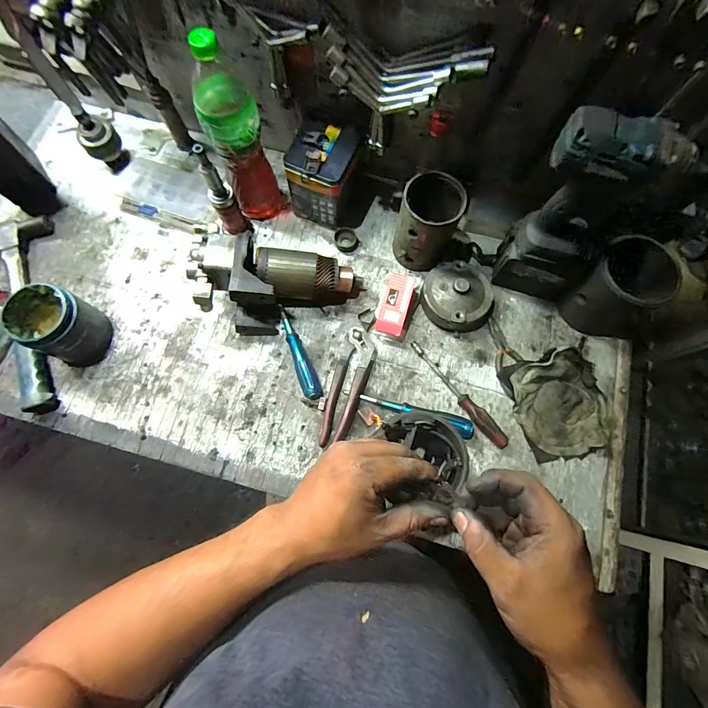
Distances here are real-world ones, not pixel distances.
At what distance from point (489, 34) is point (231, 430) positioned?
60.7cm

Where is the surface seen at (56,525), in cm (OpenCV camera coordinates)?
(-105.7, 60.9, 132.8)

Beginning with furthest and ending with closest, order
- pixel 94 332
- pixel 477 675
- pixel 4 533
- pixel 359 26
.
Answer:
pixel 4 533
pixel 94 332
pixel 359 26
pixel 477 675

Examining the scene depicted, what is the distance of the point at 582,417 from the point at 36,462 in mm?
1696

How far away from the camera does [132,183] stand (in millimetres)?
679

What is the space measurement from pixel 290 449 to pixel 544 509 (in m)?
0.374

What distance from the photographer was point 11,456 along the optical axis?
133.3 centimetres

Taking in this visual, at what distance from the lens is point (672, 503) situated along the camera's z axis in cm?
125.6

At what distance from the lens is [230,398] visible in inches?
22.92

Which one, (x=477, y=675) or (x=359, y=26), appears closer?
(x=477, y=675)

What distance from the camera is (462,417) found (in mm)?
572

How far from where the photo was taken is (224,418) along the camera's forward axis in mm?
574

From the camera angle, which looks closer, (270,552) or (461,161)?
(270,552)

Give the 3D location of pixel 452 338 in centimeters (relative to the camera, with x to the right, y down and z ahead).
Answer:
(16.3, -2.6, 61.9)

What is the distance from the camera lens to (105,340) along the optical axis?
58.8 cm

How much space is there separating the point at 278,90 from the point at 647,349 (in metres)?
1.592

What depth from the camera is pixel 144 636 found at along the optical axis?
29.0 cm

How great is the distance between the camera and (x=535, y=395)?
0.583 meters

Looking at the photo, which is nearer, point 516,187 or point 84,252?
point 516,187

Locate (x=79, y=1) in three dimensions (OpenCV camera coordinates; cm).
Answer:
(-33.3, -42.8, 45.5)

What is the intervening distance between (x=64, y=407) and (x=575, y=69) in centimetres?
81.6

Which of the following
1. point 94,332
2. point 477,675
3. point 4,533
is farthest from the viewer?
point 4,533

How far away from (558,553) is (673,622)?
1042mm
